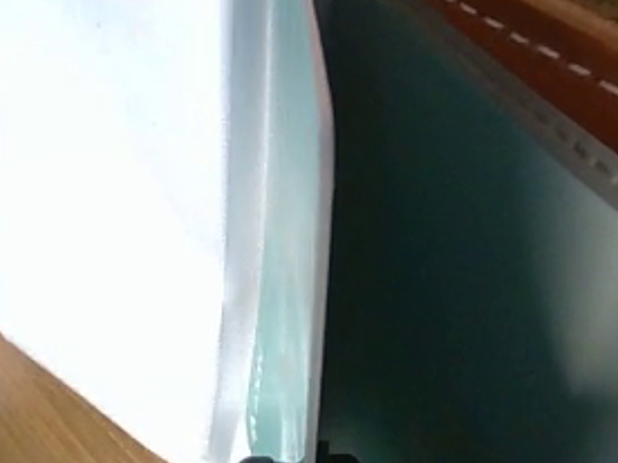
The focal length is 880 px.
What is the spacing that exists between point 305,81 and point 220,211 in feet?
0.112

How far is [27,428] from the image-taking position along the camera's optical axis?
0.286 meters

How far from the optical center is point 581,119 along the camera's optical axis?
74 millimetres

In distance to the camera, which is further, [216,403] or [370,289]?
[216,403]

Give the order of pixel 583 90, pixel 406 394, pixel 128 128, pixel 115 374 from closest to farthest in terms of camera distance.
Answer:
pixel 583 90 < pixel 406 394 < pixel 128 128 < pixel 115 374

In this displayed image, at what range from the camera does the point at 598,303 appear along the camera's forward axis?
75 millimetres

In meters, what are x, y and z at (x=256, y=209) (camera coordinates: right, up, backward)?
(-0.007, 0.003, -0.115)

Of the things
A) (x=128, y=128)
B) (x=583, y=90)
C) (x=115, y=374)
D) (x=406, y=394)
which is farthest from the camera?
(x=115, y=374)

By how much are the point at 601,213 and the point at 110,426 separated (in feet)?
0.532

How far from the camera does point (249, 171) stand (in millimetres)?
111

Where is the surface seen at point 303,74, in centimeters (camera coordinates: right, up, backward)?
(-0.1, 1.6, -8.8)

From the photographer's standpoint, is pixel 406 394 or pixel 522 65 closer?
pixel 522 65

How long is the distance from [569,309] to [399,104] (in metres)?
0.026

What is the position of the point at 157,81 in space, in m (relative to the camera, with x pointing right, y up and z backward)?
(-0.019, 0.019, -0.111)

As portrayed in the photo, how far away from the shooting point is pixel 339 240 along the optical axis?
0.102 m

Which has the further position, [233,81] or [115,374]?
[115,374]

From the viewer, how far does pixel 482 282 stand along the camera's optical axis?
0.086 meters

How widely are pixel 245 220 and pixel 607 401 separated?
5.5 centimetres

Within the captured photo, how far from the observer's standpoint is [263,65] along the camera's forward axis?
102 mm

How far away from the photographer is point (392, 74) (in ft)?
0.289

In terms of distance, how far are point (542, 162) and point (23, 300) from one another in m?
0.116

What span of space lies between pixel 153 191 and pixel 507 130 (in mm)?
61

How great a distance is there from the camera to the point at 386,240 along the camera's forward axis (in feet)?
0.314
